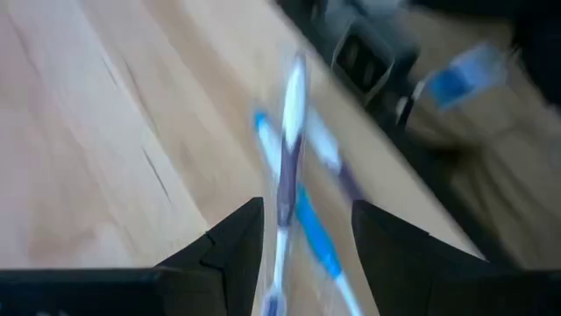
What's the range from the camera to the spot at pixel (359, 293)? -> 0.260 metres.
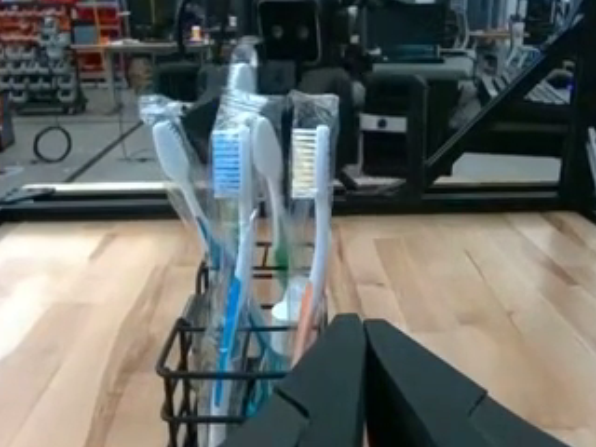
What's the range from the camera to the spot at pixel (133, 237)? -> 0.689 metres.
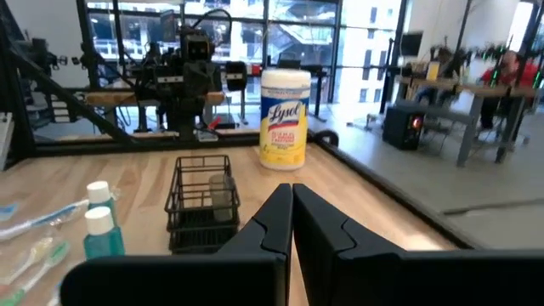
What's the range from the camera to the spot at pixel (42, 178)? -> 0.540 metres.
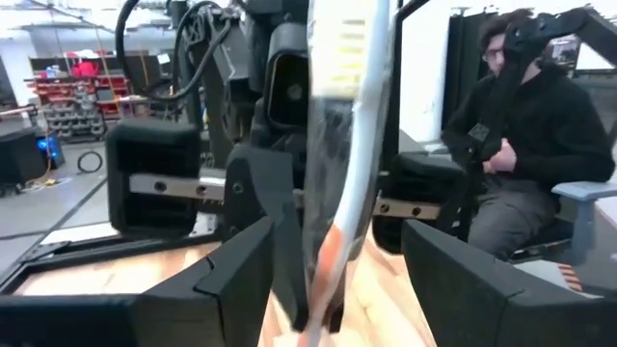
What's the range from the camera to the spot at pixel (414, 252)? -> 0.096 metres.
